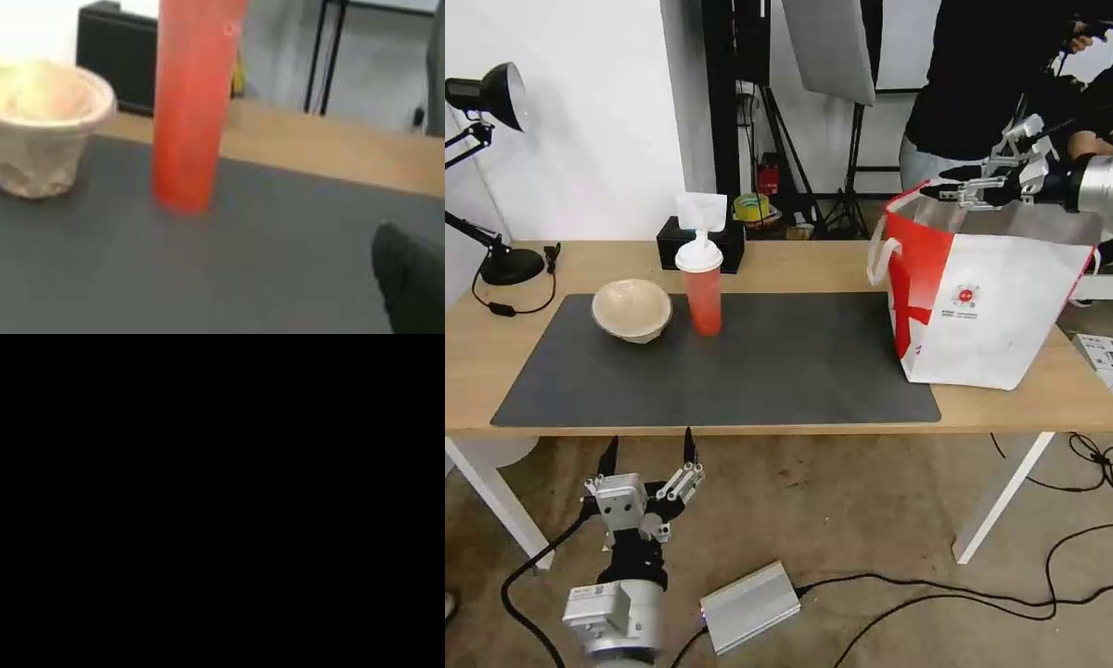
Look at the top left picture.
Seen from the camera, of the cup at pixel column 196, row 64 and point column 39, row 24 the further one is point column 39, row 24.
In this image, the depth of point column 354, row 68 is roughly 3438 millimeters.
The estimated depth of point column 252, row 329 from the camera is 356 millimeters.
Of point column 271, row 289 and point column 403, row 92, the more remote from the camera is point column 403, row 92.
Point column 291, row 200 is farther from the camera than point column 61, row 168 by 129 millimeters.
The distance of point column 252, row 329 from point column 271, row 289 is about 51 millimeters.
